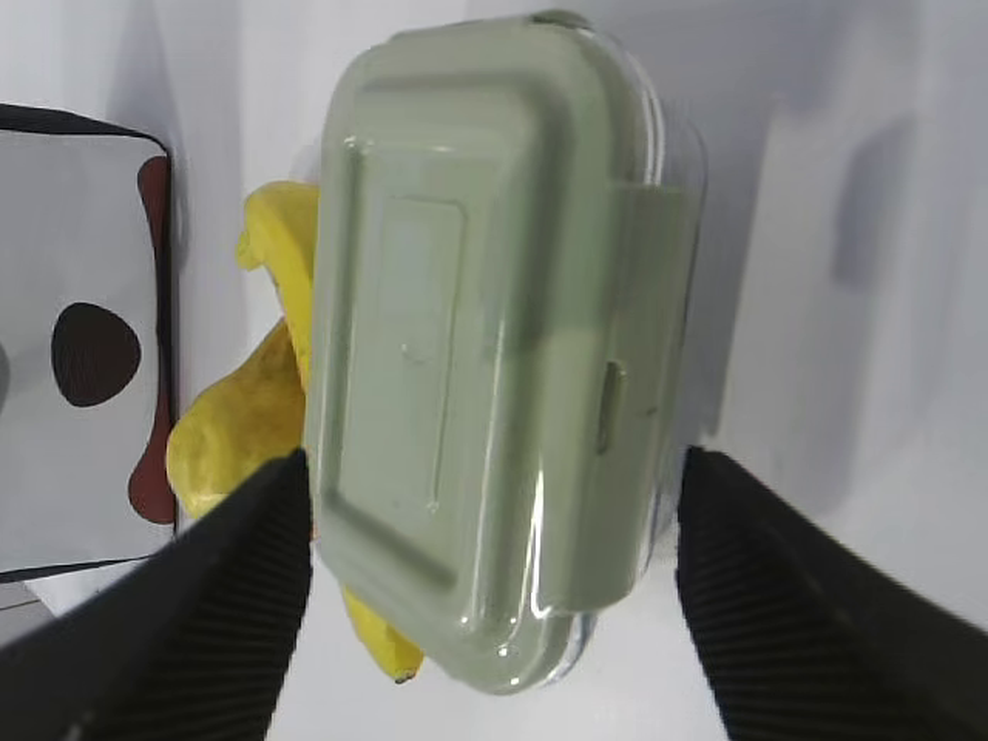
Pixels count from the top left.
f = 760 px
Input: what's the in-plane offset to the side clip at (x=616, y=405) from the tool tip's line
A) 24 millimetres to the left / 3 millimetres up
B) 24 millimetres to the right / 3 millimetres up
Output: B
